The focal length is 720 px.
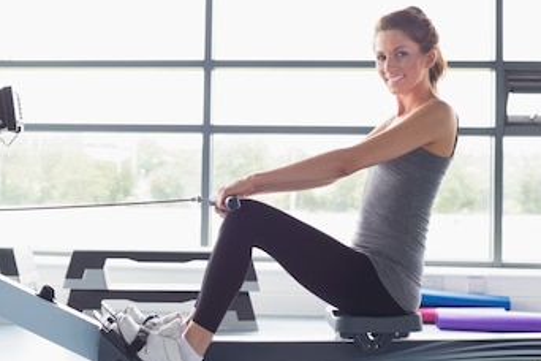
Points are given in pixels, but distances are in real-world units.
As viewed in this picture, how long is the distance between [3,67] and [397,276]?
355 cm

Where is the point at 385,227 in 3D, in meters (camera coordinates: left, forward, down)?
(-0.32, 2.09, 0.13)

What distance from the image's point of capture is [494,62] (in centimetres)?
476

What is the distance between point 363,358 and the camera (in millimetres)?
2150

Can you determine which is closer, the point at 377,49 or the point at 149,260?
the point at 377,49

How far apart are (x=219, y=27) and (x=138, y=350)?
3192mm

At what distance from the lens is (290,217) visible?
6.69 feet

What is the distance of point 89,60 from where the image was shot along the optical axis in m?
4.69

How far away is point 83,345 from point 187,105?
285 cm

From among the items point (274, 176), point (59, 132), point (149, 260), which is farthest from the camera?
point (59, 132)

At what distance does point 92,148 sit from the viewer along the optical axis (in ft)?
15.7

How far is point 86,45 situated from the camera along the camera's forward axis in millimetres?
4736

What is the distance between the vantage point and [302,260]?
2.04 m

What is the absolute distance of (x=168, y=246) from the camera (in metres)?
4.81

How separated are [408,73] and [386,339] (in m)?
0.78

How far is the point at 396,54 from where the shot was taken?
216cm

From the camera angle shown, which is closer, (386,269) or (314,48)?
(386,269)

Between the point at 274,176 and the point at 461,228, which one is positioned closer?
the point at 274,176

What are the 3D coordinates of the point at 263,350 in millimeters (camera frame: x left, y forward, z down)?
(24, 2108, 490)

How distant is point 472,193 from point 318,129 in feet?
3.58

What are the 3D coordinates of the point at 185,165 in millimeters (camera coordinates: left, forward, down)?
(570, 4791, -101)

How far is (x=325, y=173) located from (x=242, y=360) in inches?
23.1

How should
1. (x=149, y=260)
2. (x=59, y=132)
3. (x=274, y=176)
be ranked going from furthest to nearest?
1. (x=59, y=132)
2. (x=149, y=260)
3. (x=274, y=176)
